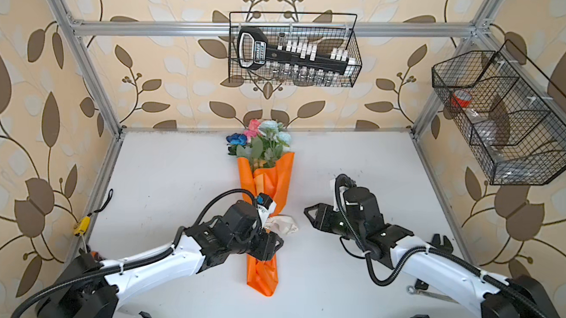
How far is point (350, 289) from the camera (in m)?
0.845
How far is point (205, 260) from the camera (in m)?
0.583
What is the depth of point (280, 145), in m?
1.152
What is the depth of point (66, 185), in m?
0.951
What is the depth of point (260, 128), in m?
1.159
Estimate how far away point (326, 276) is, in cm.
87.0
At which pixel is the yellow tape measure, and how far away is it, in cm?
(82, 228), 97.5 cm
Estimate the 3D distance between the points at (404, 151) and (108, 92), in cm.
111.5
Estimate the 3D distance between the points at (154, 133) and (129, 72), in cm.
25.4
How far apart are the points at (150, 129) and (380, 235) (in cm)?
94.8
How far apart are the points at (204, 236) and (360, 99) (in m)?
0.823
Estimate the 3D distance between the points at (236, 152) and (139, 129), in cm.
43.0
